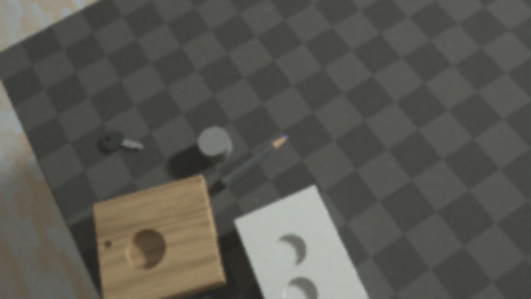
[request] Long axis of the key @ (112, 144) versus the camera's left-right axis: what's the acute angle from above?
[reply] 25°
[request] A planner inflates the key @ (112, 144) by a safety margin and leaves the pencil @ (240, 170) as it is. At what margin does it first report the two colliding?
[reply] 8.5cm
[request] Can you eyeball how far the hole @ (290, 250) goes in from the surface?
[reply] 0.5cm
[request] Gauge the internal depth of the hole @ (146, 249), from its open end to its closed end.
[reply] 1.2cm
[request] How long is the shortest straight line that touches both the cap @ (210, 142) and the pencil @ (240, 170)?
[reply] 1.5cm
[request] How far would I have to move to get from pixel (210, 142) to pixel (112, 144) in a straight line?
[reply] 10.5cm
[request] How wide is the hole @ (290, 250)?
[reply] 2.8cm
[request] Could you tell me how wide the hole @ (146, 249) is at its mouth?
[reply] 3.6cm
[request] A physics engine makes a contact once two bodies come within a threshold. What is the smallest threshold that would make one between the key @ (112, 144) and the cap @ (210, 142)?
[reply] 6.0cm
